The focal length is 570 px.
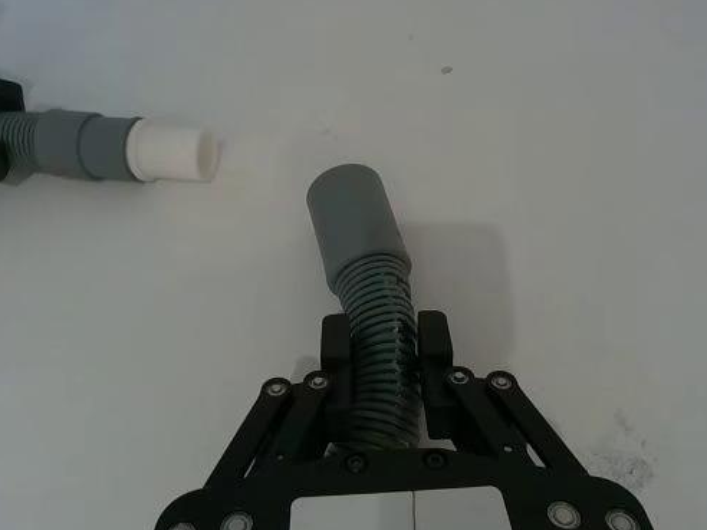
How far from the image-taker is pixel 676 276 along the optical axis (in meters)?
0.168

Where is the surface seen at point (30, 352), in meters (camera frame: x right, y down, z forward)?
(-0.106, 0.029, 0.185)

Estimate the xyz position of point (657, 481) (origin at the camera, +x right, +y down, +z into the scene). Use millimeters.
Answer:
(78, 56, 143)

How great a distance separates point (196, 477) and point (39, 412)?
0.187 feet

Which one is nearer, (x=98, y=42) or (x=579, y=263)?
(x=579, y=263)

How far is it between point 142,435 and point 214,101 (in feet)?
0.437

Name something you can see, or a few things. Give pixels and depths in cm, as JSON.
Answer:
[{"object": "socket cuff", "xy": [348, 219], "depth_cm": 17.8}, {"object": "socket hose", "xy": [372, 292], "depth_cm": 16.9}]

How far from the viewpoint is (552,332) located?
165 mm

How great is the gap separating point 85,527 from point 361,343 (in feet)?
0.303

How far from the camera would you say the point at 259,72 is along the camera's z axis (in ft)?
0.770

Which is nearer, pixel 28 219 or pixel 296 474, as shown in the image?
pixel 296 474

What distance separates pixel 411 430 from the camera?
0.506 feet

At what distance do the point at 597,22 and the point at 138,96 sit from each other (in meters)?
0.190

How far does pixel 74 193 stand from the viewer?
21.7 centimetres

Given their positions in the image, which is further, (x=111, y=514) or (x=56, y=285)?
(x=56, y=285)

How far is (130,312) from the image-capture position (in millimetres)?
188

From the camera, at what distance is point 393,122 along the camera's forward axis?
21.2 cm

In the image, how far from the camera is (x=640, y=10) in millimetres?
223
